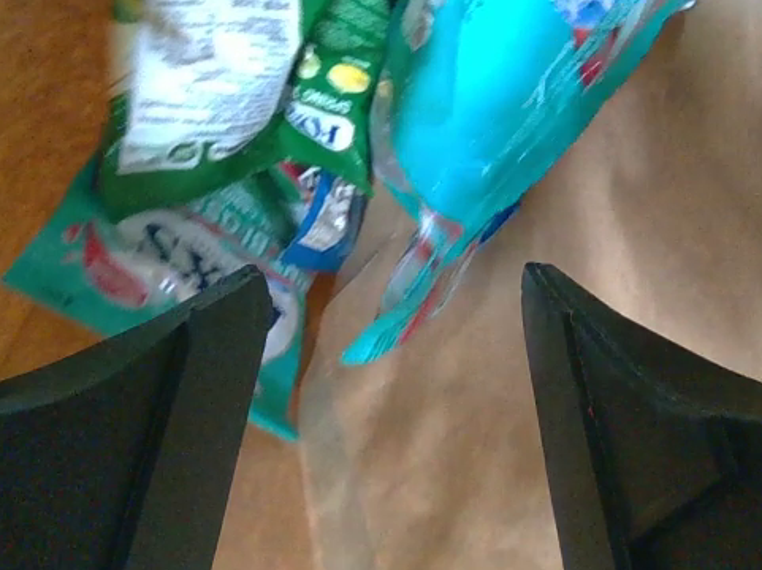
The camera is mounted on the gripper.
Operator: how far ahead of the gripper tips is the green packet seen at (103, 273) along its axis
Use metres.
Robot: 0.040
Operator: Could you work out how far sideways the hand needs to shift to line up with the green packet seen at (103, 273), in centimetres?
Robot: left: 10.6
